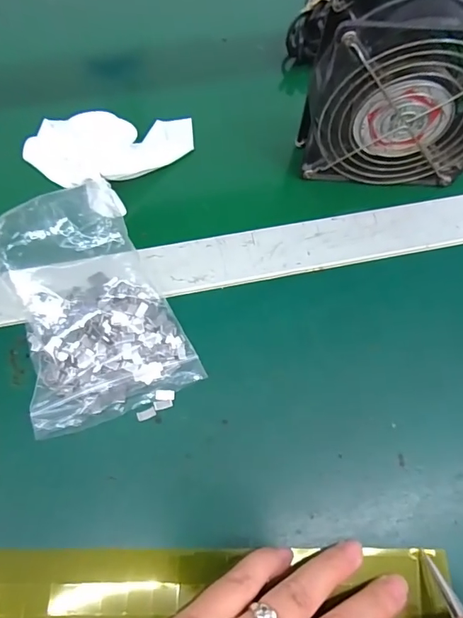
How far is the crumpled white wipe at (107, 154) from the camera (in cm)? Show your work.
Opposite edges: (22, 156), (193, 134)
Actual size ≈ 13.7 cm
Apparent size = √((193 - 22)² + (156 - 134)²) = 172 px
Focal length ≈ 450 px
Depth = focal length × actual size / apparent size = 450 × 13.7 / 172 = 35.8 cm
